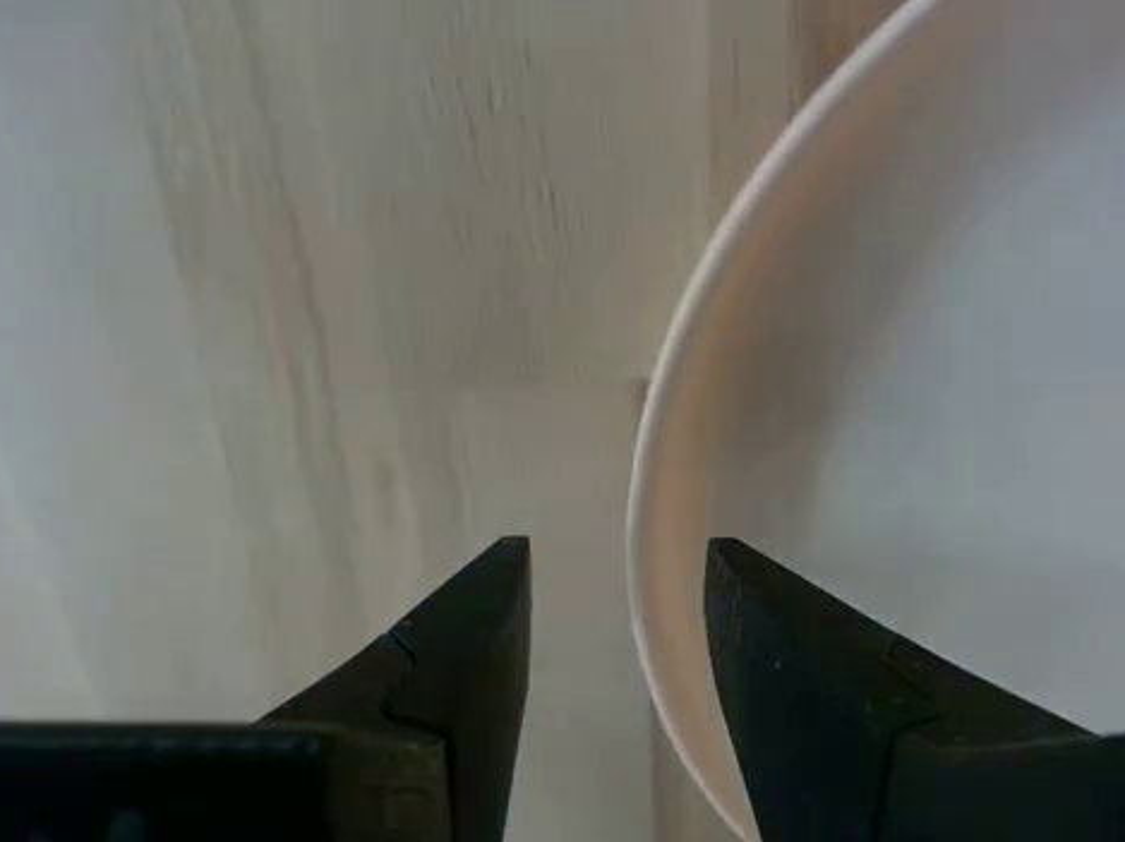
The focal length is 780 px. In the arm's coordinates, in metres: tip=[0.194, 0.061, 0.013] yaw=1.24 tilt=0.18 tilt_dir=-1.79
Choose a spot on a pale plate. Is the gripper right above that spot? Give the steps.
Pale plate: at (987, 399)
Going straight down, the gripper lands at: (638, 518)
Gap right in the picture ≈ 0.053 m
Gap up in the picture ≈ 0.019 m
Picture right, in the arm's axes = (cos(yaw), sin(yaw)) = (cos(1.24), sin(1.24)) = (0.325, 0.946)
Picture up, in the arm's axes = (-sin(yaw), cos(yaw)) = (-0.946, 0.325)
Move = gap right × picture right + gap up × picture up = 0.053 × (0.325, 0.946) + 0.019 × (-0.946, 0.325) = (-0.001, 0.056) m
Target = tip + move = (0.194, 0.061) + (-0.001, 0.056) = (0.193, 0.117) m
Distance to move = √((-0.001)² + 0.056²) = 0.056 m
Lined up (within 0.02 m)? 0.056 ≥ 0.02, so no
